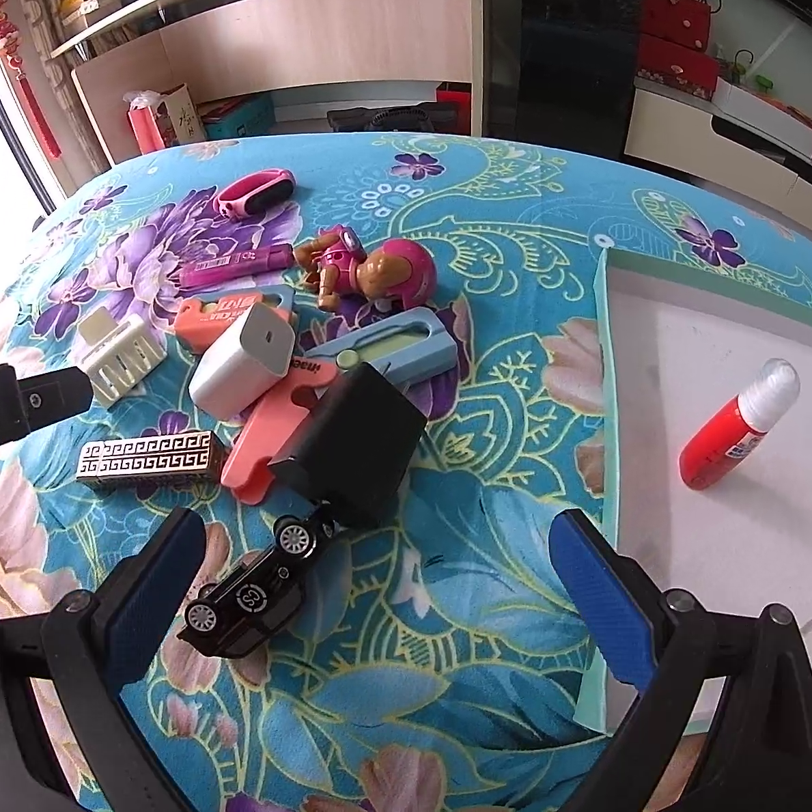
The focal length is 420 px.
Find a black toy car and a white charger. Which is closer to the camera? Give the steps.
Black toy car: pixel (233, 616), depth: about 12.1 cm
White charger: pixel (248, 357), depth: about 16.6 cm
Depths: 12.1 < 16.6
Answer: black toy car
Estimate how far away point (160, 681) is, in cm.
12.8
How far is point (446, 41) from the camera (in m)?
0.94
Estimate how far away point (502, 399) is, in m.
0.19
